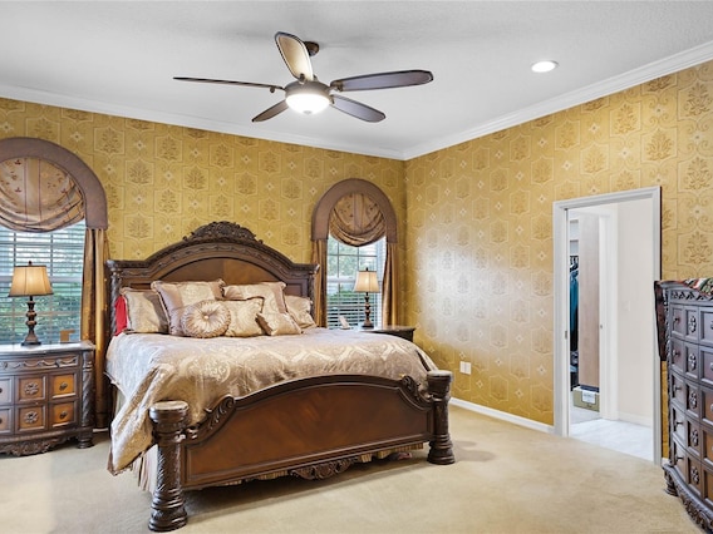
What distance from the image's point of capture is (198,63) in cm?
376

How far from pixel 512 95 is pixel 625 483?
3003mm

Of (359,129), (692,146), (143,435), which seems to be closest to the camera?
(143,435)

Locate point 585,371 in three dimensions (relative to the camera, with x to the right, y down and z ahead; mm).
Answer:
(2542, 1163, 5922)

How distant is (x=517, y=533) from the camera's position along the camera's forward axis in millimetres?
2678

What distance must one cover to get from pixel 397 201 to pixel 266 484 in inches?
152

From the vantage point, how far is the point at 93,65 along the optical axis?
3.82 metres

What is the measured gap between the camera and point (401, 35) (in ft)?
11.0

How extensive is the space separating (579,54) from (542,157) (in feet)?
3.88

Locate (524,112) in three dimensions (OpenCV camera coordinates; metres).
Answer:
(1.50, -1.38, 4.77)

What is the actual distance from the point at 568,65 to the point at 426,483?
301 cm

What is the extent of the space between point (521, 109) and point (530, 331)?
1978 mm

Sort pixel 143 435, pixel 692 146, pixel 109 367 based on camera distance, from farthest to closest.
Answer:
pixel 109 367, pixel 692 146, pixel 143 435

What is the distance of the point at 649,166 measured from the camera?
12.6 ft

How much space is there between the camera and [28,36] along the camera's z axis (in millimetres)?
3367

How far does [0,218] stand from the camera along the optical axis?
4.20m

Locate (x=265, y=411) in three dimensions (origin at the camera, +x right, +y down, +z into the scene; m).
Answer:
(-0.53, 0.85, 3.12)

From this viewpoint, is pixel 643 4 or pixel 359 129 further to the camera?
pixel 359 129

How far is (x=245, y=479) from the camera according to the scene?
10.0 ft

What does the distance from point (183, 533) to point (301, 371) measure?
1062mm

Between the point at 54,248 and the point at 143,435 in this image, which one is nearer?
the point at 143,435

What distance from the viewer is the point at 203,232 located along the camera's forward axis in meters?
5.05
